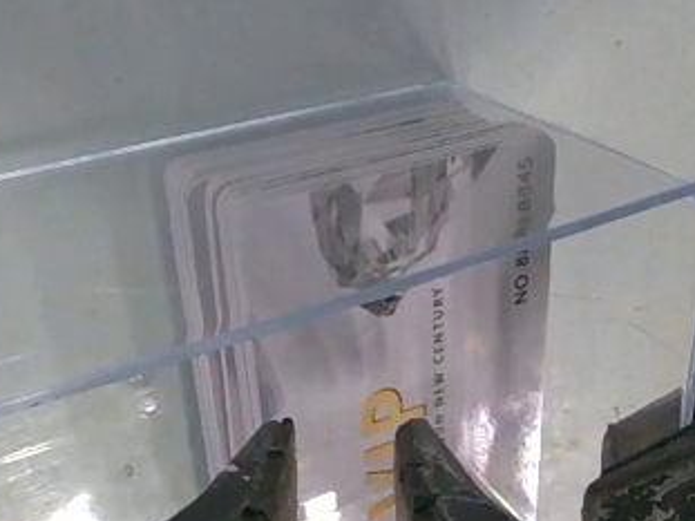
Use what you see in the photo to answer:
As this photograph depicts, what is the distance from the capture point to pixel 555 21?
0.18 metres

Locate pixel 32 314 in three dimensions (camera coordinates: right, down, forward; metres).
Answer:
(-0.051, 0.009, 0.155)

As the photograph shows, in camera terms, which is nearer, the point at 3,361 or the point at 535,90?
the point at 3,361

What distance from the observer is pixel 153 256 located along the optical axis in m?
0.16

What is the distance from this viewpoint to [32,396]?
0.16 metres

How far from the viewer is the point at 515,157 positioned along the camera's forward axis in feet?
0.49

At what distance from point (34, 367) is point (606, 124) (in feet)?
0.39

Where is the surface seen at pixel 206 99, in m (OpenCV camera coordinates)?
(-0.022, -0.025, 0.155)

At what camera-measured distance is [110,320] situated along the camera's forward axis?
0.16 meters

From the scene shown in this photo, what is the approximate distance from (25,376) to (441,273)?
71mm

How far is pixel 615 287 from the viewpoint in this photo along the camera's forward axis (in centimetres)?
21.7

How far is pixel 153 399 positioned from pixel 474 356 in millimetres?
58

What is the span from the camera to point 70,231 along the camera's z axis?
0.15 metres

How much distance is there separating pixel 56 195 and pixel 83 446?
4.7 centimetres

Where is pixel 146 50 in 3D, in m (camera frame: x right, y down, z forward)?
(-0.030, -0.032, 0.147)

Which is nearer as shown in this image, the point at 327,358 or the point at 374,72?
the point at 327,358

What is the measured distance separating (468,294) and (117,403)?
64 millimetres

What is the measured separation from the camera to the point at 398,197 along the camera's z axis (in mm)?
141

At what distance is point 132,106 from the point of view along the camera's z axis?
150 millimetres
